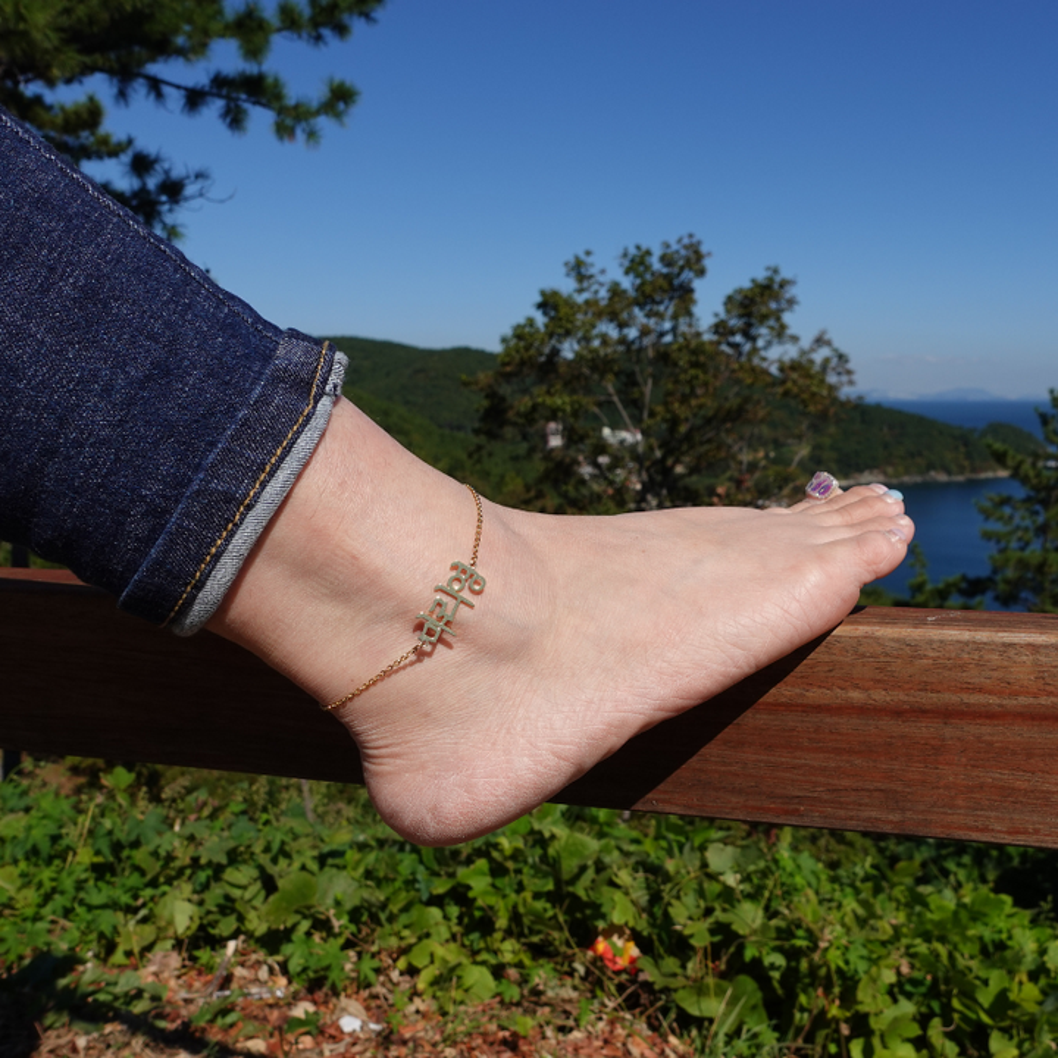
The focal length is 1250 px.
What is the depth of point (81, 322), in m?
0.42
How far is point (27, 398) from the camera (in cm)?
41.5
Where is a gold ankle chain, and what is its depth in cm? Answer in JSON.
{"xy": [435, 612], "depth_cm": 48.3}
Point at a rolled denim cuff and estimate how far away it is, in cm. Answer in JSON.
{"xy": [257, 512], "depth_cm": 43.6}
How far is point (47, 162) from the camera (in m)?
0.43
